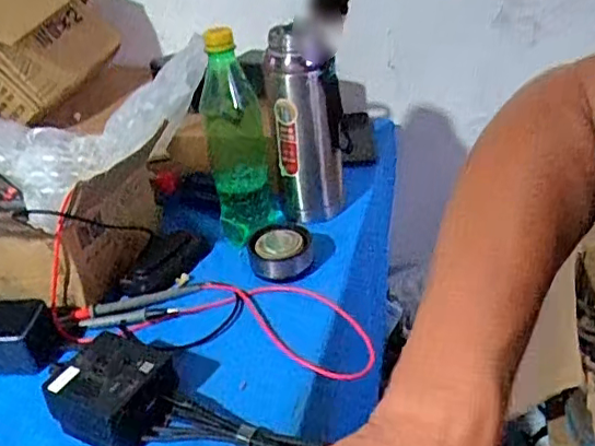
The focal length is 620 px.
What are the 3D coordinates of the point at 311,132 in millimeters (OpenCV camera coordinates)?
(15, -101, 691)

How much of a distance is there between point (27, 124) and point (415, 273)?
614 millimetres

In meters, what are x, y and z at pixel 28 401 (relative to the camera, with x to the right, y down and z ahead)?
(-0.228, 0.152, 0.526)

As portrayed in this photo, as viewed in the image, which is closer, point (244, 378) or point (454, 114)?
point (244, 378)

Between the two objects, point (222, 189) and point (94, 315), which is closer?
point (94, 315)

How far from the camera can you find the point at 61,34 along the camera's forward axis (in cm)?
88.4

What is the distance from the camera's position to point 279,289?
0.62m

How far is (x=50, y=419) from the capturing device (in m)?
0.50

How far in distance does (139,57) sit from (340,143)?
480 mm

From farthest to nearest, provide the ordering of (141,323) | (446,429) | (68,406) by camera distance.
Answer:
(141,323) → (68,406) → (446,429)

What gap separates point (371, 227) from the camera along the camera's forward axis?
3.024 feet

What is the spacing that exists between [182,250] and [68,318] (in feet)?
0.49

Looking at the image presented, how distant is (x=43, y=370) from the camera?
544mm

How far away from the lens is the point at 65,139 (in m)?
0.73

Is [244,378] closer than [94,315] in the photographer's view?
Yes

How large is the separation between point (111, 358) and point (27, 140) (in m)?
0.37

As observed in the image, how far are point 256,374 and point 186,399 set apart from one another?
0.220 ft

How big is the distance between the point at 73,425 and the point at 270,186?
1.072 feet

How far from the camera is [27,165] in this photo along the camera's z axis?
715 mm

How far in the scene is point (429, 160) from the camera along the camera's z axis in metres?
0.94

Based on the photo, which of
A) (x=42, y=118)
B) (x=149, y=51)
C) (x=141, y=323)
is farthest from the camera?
(x=149, y=51)

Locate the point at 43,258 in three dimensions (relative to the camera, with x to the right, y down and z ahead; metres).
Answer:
(-0.252, 0.035, 0.612)

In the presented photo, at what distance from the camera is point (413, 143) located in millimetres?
922
